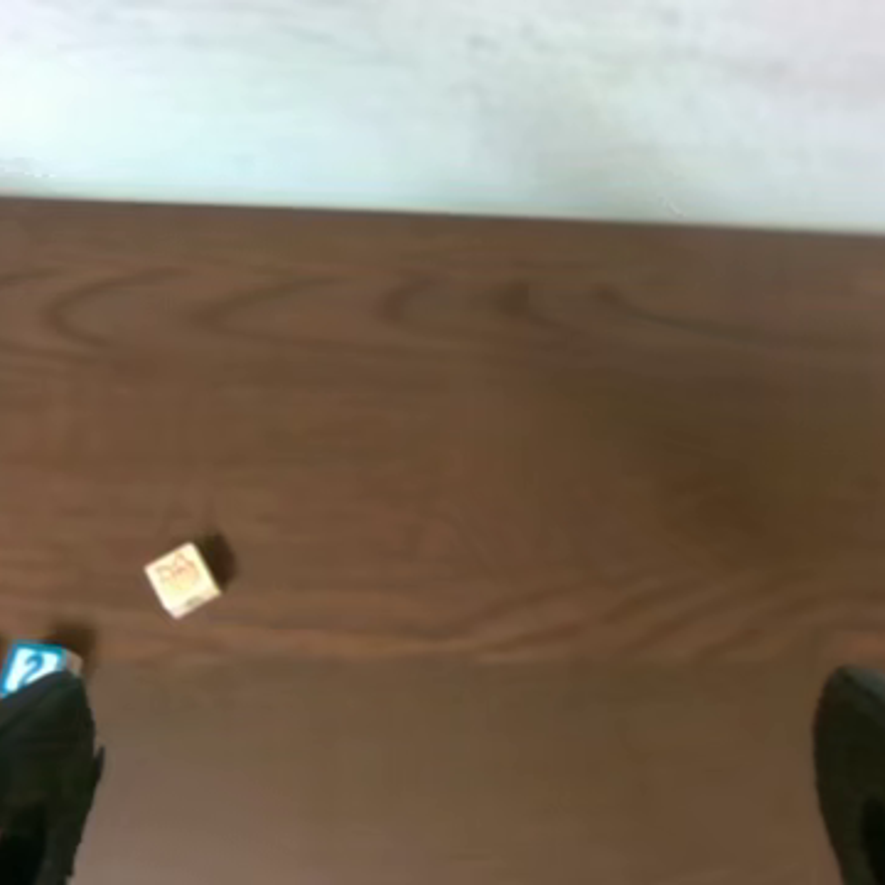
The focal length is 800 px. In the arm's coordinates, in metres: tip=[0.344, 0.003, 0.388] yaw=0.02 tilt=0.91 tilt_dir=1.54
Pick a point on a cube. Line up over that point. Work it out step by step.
Cube: pixel (180, 574)
Going straight down, the gripper lands at: (395, 825)
Offset right in the image: about -0.132 m
Offset up in the image: about 0.131 m
Image right, in the arm's axes = (cos(yaw), sin(yaw)) = (cos(0.02), sin(0.02)) = (1.000, 0.020)
Image up, in the arm's axes = (-sin(yaw), cos(yaw)) = (-0.020, 1.000)
Move = offset right * image right + offset up * image up = -0.132 * (1.000, 0.020) + 0.131 * (-0.020, 1.000) = (-0.135, 0.128) m
Goal = tip + move = (0.344, 0.003) + (-0.135, 0.128) = (0.209, 0.131) m
Distance to move = sqrt((-0.135)^2 + 0.128^2) = 0.186 m
Lined up before the move (within 0.02 m)? 0.186 >= 0.02, so no
